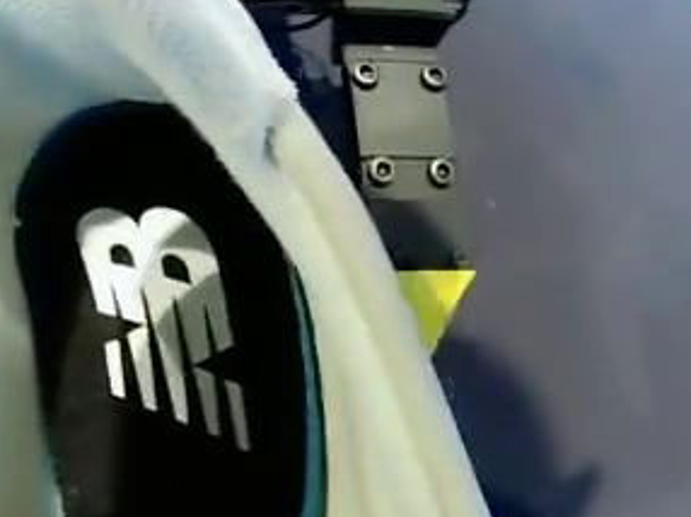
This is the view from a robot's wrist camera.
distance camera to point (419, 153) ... 99 millimetres
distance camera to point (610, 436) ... 145 millimetres
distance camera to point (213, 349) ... 101 millimetres
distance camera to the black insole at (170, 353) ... 100 millimetres
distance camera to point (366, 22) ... 95 millimetres
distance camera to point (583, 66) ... 193 millimetres
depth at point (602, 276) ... 162 millimetres
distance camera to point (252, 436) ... 99 millimetres
